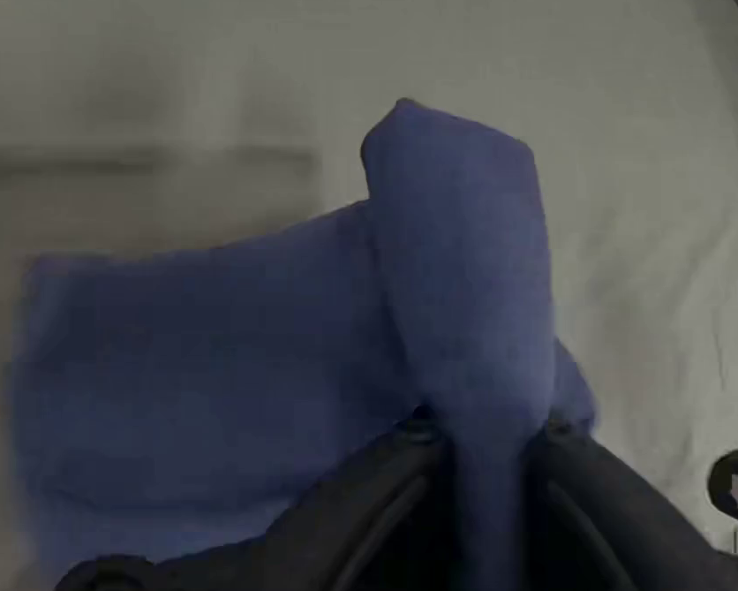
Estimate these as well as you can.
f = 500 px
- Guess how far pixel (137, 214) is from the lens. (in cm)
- 19.0 centimetres
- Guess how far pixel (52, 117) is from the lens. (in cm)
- 17.6 centimetres
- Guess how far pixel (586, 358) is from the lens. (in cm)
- 29.8 centimetres
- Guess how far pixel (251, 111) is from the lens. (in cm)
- 22.1 centimetres
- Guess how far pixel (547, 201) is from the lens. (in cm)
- 30.7 centimetres
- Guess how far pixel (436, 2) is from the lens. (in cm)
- 29.7 centimetres
